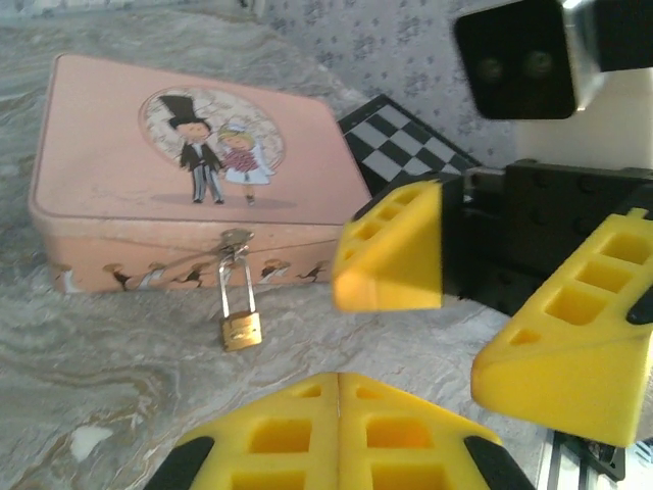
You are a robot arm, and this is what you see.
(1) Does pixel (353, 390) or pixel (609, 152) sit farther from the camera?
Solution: Looks like pixel (609, 152).
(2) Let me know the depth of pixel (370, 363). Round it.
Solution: Estimated at 35 cm.
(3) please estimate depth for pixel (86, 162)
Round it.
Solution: Roughly 26 cm.
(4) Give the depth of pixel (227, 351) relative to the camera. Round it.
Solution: Roughly 30 cm.
